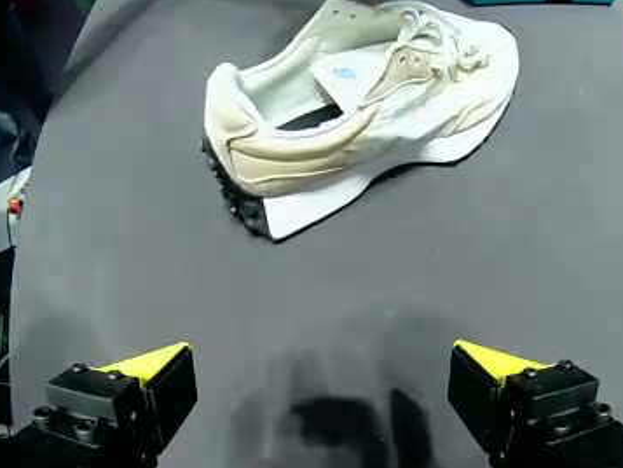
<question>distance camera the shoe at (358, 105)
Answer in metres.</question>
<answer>~0.208 metres.</answer>
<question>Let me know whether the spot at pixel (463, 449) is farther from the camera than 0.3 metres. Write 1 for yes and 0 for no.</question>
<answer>0</answer>
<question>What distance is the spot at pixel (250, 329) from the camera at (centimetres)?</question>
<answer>~24.9 centimetres.</answer>
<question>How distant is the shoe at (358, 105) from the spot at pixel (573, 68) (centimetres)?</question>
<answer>~30.9 centimetres.</answer>
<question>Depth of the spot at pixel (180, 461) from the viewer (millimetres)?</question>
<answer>~212 millimetres.</answer>
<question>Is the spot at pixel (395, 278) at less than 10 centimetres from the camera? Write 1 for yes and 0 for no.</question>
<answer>0</answer>
